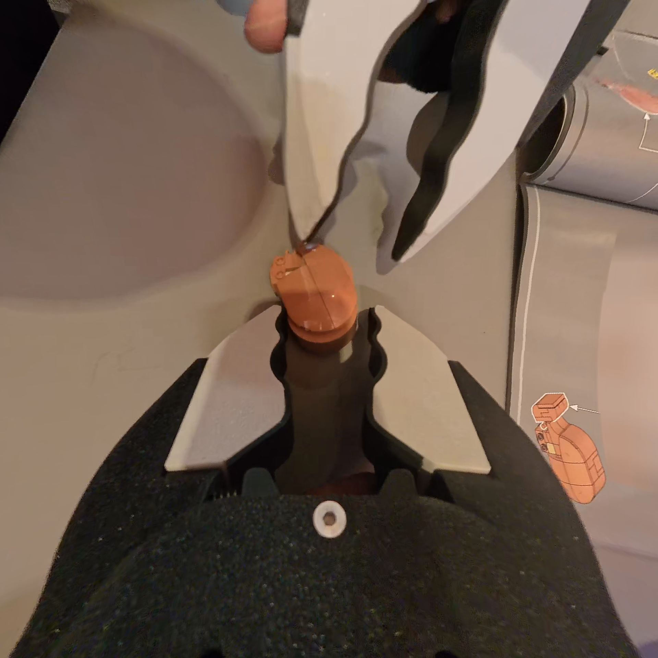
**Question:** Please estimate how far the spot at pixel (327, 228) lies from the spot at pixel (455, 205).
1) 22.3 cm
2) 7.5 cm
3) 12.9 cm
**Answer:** 2) 7.5 cm

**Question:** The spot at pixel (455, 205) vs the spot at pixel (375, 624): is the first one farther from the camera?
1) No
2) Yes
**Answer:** 2) Yes

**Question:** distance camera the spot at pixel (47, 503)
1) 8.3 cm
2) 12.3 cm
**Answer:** 2) 12.3 cm

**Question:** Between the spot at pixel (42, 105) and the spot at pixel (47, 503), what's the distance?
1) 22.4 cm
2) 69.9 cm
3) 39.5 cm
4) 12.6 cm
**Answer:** 1) 22.4 cm

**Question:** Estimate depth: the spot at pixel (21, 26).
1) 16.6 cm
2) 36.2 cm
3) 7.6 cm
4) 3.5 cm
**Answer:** 1) 16.6 cm

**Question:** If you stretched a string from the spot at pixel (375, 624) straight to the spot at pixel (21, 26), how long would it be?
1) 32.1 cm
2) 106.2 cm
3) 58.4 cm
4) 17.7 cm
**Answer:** 1) 32.1 cm

